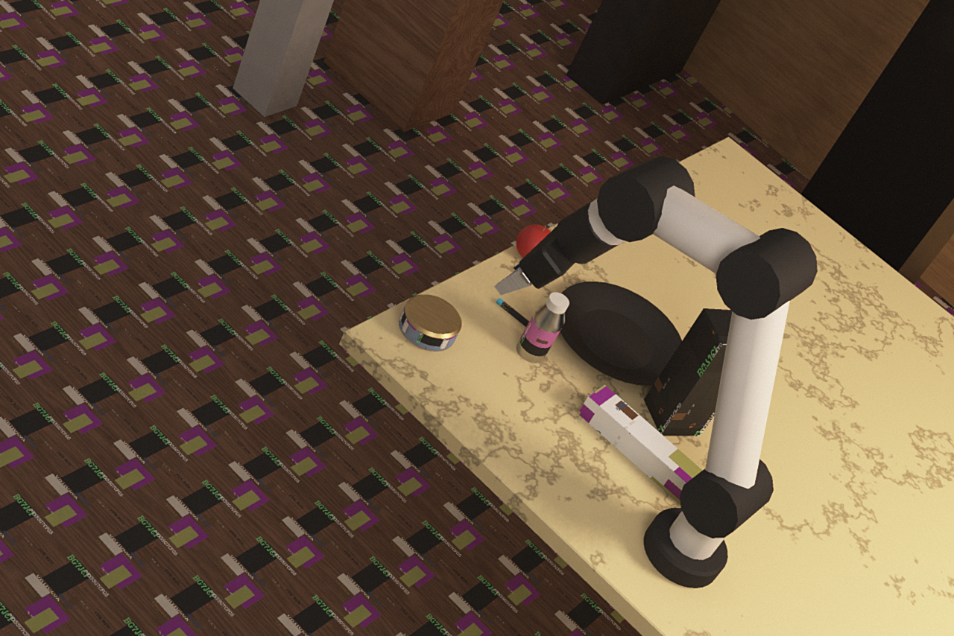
Query: Tell me how far into the scene the can at (430, 322) sits, measured from the camera. Report lengths in m. Number only.
Result: 2.01
Query: How far back from the lens is the plate at (618, 332)? Report lengths in m. Number only.
Result: 2.20
Query: Which lies at the greater depth: the bottle at (542, 328) or pixel (736, 395)?
Result: bottle at (542, 328)
Query: how far away is the pencil at (512, 312) from the camera in this shot
Report lengths in m. Number only.
Result: 2.14
Query: What's the camera depth reading for pixel (595, 345)? Report lengths in m. Number only.
Result: 2.16
